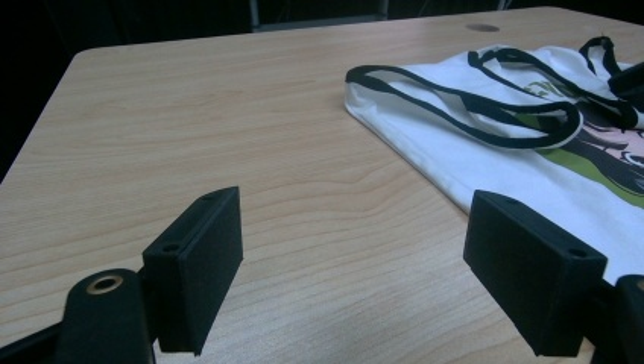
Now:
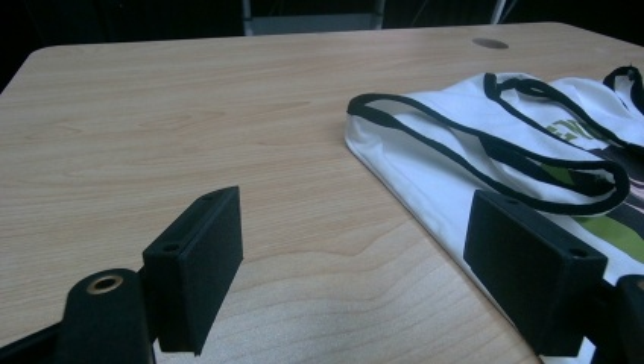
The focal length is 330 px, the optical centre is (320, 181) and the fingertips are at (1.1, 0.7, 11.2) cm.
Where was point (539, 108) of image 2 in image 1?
[520, 74]
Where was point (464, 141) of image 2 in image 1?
[446, 100]
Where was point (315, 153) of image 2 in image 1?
[320, 117]
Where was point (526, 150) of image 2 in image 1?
[499, 102]
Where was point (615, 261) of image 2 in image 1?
[568, 179]
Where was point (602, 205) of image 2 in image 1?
[558, 136]
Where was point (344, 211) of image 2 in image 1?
[343, 155]
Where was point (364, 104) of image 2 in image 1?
[361, 75]
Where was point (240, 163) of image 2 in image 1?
[257, 125]
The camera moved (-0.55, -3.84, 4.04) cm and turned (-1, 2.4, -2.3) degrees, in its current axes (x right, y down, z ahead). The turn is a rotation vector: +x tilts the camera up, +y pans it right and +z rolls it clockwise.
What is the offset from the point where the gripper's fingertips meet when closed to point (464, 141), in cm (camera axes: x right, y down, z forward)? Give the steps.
Match in image 1: (446, 100)
Lens distortion: small
With the camera's turn undone = (446, 100) rotated by (1, -2.4, 2.3) degrees = (434, 100)
Shift in y = 100 - 141 = -41 px
Pixels from centre = 100 - 181 = -81 px
Depth = (focal length * move down - pixels from centre * move ahead) / shift = (330 * (-3.84) - (-81) * 4.04) / (-41) = (-1267.2 - (-327.24)) / (-41) = -939.96 / (-41) = 22.9 cm
Right of the camera = (x - centre x) * depth / focal length = (464 - 320) * 22.9 / 330 = 10.0 cm
Down from the camera = (y - centre y) * depth / focal length = (141 - 181) * 22.9 / 330 = -2.8 cm
Offset = (right, down, depth) - fingertips = (10.0, -2.8, 22.9) - (1.1, 0.7, 11.2) = (8.9, -3.5, 11.7) cm
Would closing now pinch that exact spot? no
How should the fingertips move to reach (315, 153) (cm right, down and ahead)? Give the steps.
Match in image 1: (320, 117)
Lens distortion: small
With the camera's turn undone = (320, 117) rotated by (1, -2.4, 2.3) degrees = (309, 111)
Shift in y = 111 - 153 = -42 px
Pixels from centre = 111 - 181 = -70 px
Depth = (focal length * move down - pixels from centre * move ahead) / shift = (330 * (-3.84) - (-70) * 4.04) / (-42) = (-1267.2 - (-282.8)) / (-42) = -984.4 / (-42) = 23.4 cm
Right of the camera = (x - centre x) * depth / focal length = (315 - 320) * 23.4 / 330 = -0.4 cm
Down from the camera = (y - centre y) * depth / focal length = (153 - 181) * 23.4 / 330 = -2.0 cm
Offset = (right, down, depth) - fingertips = (-0.4, -2.0, 23.4) - (1.1, 0.7, 11.2) = (-1.5, -2.7, 12.2) cm
Would closing now pinch that exact spot? no
